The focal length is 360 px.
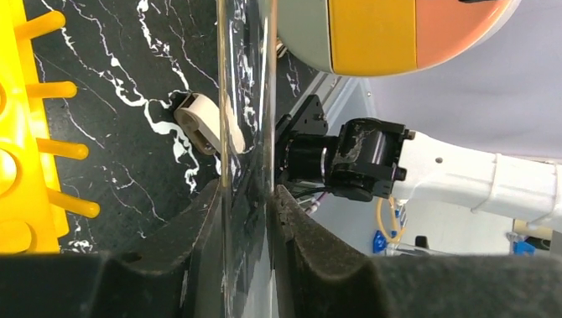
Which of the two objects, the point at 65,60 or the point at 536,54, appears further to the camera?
the point at 536,54

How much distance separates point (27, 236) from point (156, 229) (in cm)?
16.9

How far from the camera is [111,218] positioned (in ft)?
0.926

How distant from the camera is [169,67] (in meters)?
0.315

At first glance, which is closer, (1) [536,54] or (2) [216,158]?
(2) [216,158]

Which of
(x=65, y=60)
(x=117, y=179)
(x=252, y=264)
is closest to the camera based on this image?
(x=252, y=264)

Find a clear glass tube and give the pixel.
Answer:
(244, 69)

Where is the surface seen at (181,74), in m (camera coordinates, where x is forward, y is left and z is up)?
(0.328, 0.093, 0.079)

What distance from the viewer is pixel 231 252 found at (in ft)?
0.390

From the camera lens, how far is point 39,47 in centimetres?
22.6

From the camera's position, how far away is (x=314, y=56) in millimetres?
374

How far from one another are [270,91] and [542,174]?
1.136ft

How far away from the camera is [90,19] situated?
0.252 meters

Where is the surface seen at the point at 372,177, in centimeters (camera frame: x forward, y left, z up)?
(38.1, -9.3, -1.9)

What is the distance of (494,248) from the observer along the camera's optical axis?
7.876ft

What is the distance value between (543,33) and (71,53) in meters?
0.587

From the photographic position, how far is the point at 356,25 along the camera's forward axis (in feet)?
1.117

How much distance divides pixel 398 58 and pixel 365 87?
360mm
